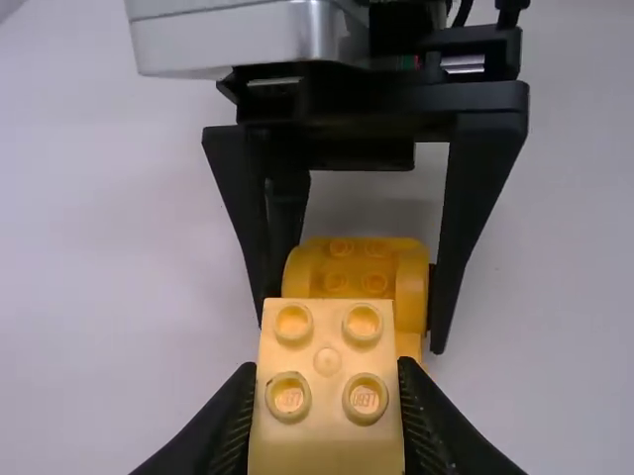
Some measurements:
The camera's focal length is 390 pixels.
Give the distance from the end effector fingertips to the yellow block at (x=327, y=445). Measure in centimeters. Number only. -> 1.8
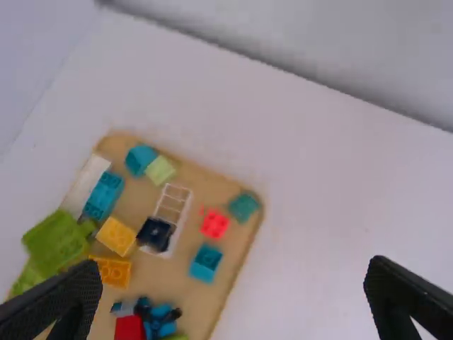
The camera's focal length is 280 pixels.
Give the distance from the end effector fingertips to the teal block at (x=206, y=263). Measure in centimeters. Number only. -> 26.8
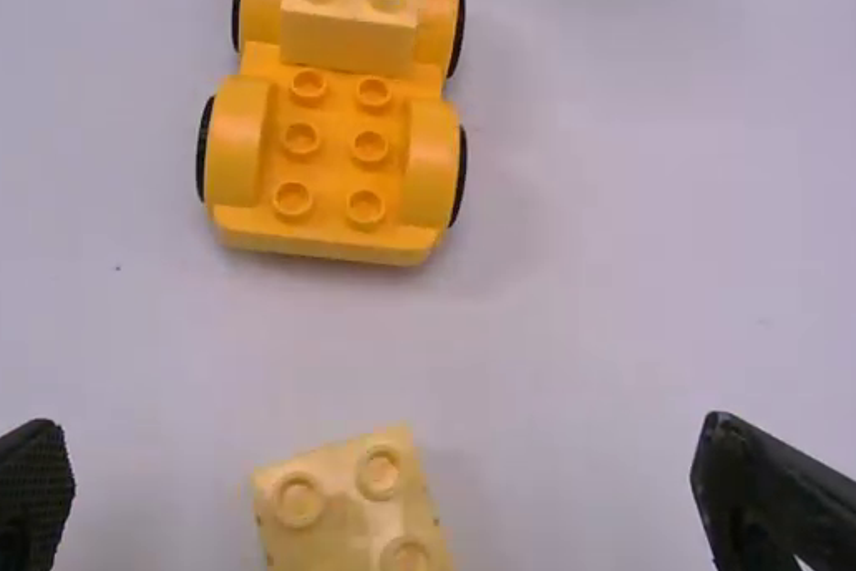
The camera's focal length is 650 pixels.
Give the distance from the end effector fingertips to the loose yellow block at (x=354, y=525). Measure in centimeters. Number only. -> 3.1
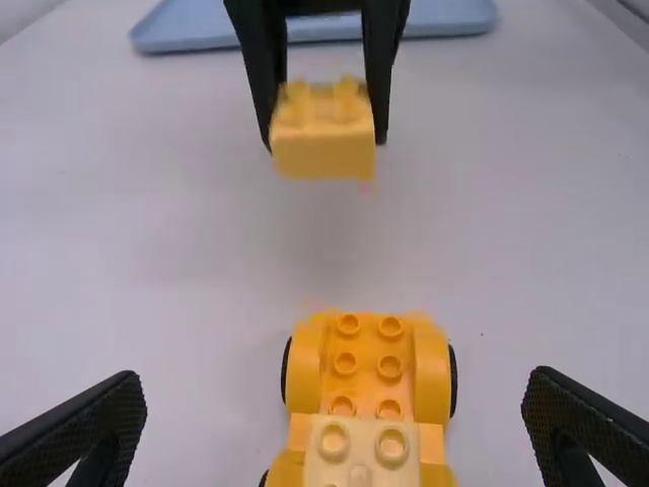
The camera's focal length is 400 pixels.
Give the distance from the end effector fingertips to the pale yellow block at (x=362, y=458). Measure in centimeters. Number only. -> 2.8
